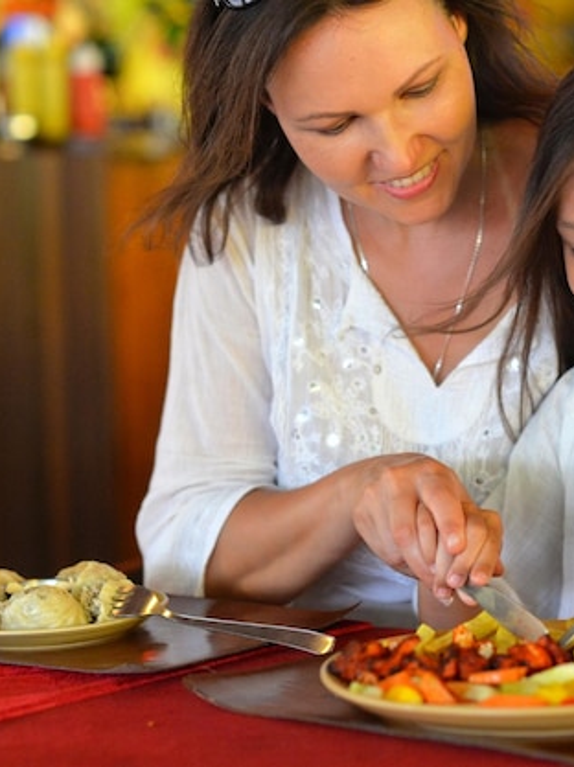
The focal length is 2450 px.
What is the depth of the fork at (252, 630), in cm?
192.7
